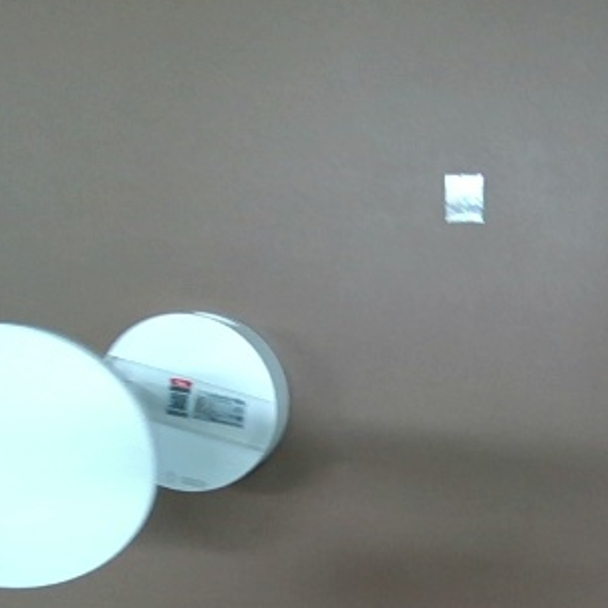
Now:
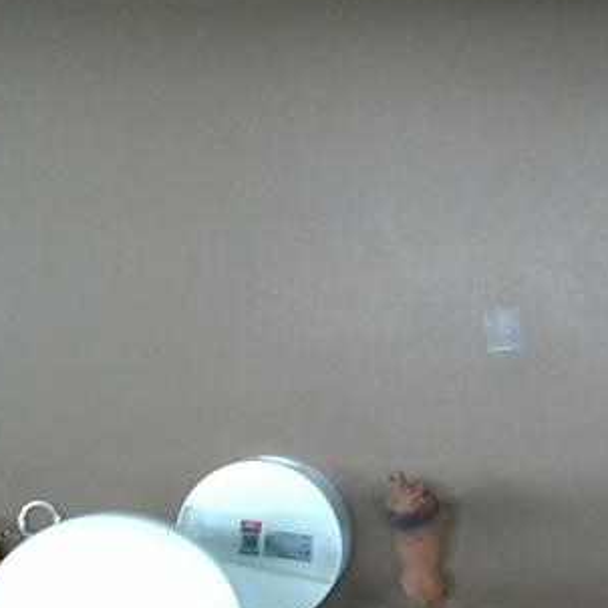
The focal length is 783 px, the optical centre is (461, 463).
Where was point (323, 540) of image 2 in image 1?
[257, 406]
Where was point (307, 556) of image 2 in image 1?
[238, 422]
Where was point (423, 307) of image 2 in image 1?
[382, 166]
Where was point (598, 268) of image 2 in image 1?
[570, 143]
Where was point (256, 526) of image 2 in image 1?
[186, 385]
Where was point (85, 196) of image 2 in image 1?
[15, 1]
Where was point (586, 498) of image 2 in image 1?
[535, 387]
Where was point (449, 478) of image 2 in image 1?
[396, 353]
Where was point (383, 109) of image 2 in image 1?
out of view
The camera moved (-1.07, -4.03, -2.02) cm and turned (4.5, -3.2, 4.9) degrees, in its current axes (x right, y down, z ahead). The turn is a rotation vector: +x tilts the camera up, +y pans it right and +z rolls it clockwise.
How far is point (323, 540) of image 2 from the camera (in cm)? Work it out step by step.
Match in image 1: (257, 406)
Lens distortion: small
With the camera's turn undone = (257, 406) rotated by (-4.5, 3.2, -4.9) degrees = (302, 483)
Parallax in y = 483 − 540 = -57 px
Pixels from centre = 483 − 463 = 20 px
Depth = (focal length × move down − pixels from centre × move ahead) / parallax = (783 × (-4.03) − 20 × (-2.02)) / (-57) = (-3155.49 − (-40.4)) / (-57) = -3115.09 / (-57) = 54.7 cm
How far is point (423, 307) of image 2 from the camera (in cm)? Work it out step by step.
Match in image 1: (382, 166)
Lens distortion: small
With the camera's turn undone = (382, 166) rotated by (-4.5, 3.2, -4.9) degrees = (406, 241)
Parallax in y = 241 − 307 = -66 px
Pixels from centre = 241 − 463 = -222 px
Depth = (focal length × move down − pixels from centre × move ahead) / parallax = (783 × (-4.03) − (-222) × (-2.02)) / (-66) = (-3155.49 − 448.44) / (-66) = -3603.93 / (-66) = 54.6 cm
